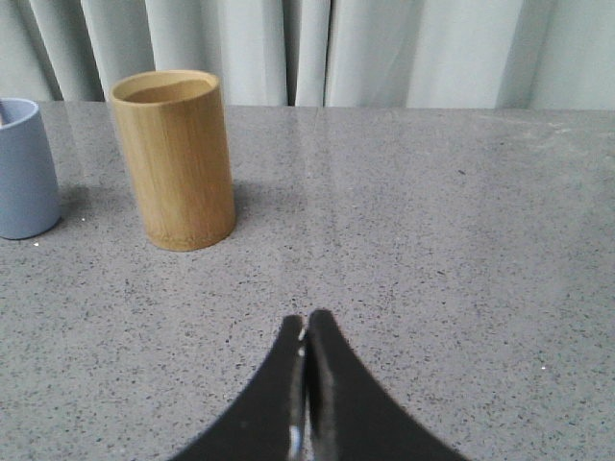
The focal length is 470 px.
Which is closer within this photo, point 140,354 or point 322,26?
point 140,354

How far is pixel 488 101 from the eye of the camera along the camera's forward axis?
651mm

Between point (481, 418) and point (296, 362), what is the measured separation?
0.721 feet

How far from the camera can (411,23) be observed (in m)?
0.637

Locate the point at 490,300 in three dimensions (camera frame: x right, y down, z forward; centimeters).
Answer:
(13.3, 5.8, 34.1)

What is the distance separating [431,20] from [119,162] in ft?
1.431

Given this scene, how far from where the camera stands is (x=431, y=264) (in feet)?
1.232

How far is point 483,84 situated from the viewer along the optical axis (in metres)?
0.642

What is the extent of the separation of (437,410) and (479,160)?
1.082 ft

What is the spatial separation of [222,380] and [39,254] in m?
0.211

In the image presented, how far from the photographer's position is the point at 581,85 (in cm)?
64.6

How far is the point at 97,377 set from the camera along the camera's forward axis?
29.1 centimetres

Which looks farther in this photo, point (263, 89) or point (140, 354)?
point (263, 89)

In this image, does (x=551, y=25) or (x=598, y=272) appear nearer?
(x=598, y=272)

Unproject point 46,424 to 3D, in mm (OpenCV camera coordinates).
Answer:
(-144, 115, 266)

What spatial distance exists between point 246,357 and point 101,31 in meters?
0.554

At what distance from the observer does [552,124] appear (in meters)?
0.602

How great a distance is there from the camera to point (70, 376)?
292 millimetres

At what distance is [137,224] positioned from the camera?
0.430 m

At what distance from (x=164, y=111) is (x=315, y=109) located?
36.7 centimetres

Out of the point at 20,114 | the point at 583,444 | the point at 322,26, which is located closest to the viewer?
the point at 583,444

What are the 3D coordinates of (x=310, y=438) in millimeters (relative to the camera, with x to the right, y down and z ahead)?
(1, 42, 92)

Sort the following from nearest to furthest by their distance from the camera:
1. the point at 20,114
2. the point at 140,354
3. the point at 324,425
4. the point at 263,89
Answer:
the point at 324,425 → the point at 140,354 → the point at 20,114 → the point at 263,89
